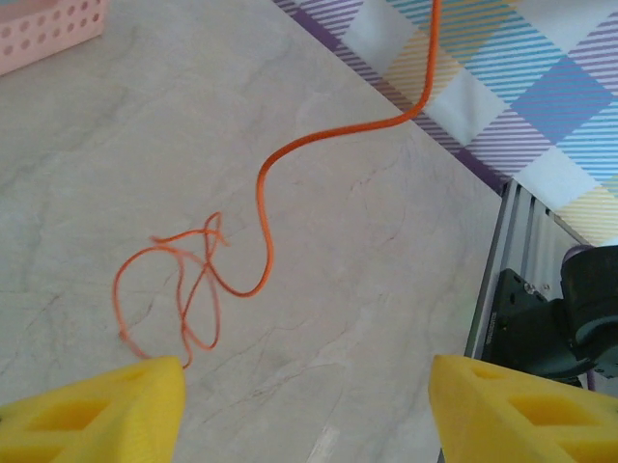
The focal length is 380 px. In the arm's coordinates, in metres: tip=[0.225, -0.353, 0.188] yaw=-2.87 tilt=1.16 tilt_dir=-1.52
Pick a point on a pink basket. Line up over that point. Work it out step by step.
Pink basket: pixel (37, 28)
Spot straight below the gripper: (174, 457)
Offset right in the image ≈ -0.163 m
Offset up in the image ≈ 0.266 m
Image right, in the arm's axes = (cos(yaw), sin(yaw)) = (cos(-2.87), sin(-2.87)) = (-0.963, -0.268)
Image up, in the arm's axes = (-sin(yaw), cos(yaw)) = (0.268, -0.963)
Move = offset right × image right + offset up × image up = -0.163 × (-0.963, -0.268) + 0.266 × (0.268, -0.963) = (0.228, -0.212) m
Target = tip + move = (0.225, -0.353) + (0.228, -0.212) = (0.453, -0.565) m
Distance to move = √(0.228² + (-0.212)²) = 0.311 m
Lined up to begin with (within 0.02 m)? 0.311 ≥ 0.02, so no
